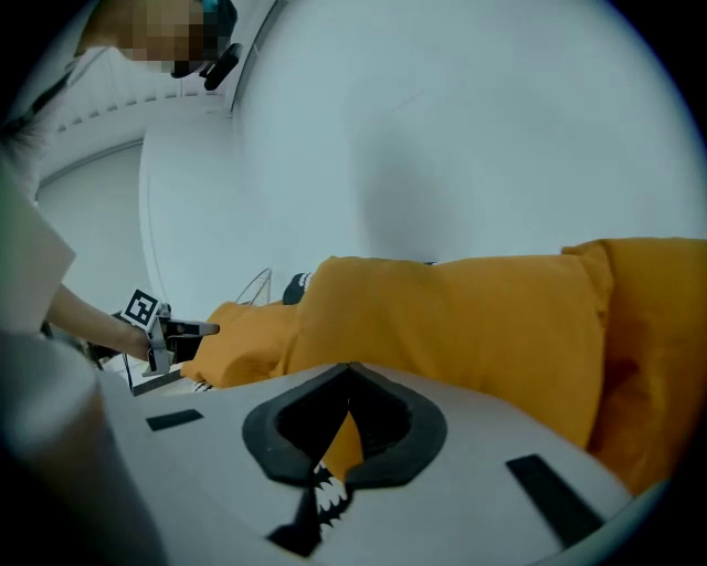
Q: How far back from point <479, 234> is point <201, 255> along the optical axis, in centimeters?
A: 84.9 cm
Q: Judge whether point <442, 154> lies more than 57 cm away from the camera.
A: no
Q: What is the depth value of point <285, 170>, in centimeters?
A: 69.1 cm
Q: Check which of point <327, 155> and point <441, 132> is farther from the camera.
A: point <327, 155>
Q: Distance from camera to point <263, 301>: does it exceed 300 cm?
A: no
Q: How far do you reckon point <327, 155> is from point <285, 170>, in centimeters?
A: 34.6 cm
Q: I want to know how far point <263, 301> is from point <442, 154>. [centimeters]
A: 129.4 cm
